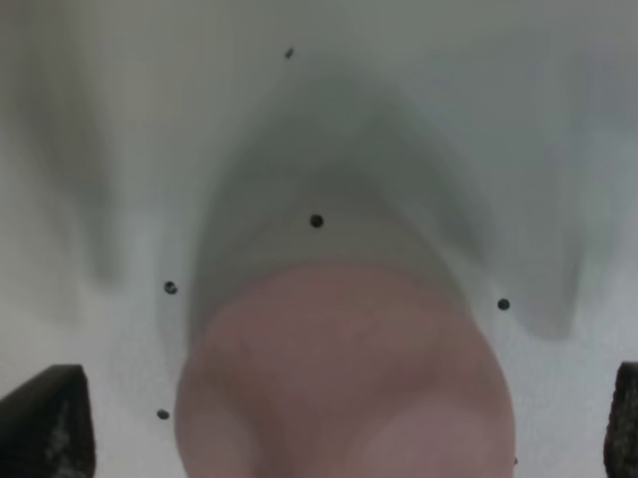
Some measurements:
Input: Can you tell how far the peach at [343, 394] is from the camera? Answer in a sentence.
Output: From where the picture was taken, the peach at [343, 394] is about 11.7 centimeters away.
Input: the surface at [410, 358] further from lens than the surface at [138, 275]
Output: No
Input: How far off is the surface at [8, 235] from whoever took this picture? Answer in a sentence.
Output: Seen from the camera, the surface at [8, 235] lies at a depth of 14.2 centimeters.
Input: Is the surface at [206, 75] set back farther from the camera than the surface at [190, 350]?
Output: No
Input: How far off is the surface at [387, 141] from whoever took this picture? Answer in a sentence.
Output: Seen from the camera, the surface at [387, 141] lies at a depth of 13.3 centimeters.
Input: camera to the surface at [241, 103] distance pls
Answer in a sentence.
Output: In this image, the depth of the surface at [241, 103] is roughly 13.1 centimeters.
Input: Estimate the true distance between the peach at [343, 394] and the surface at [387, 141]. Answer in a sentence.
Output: The 3D distance between the peach at [343, 394] and the surface at [387, 141] comes to 4.9 centimeters.
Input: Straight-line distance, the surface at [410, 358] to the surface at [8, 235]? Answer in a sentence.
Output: Measured in 3D, the distance from the surface at [410, 358] to the surface at [8, 235] is 8.4 centimeters.
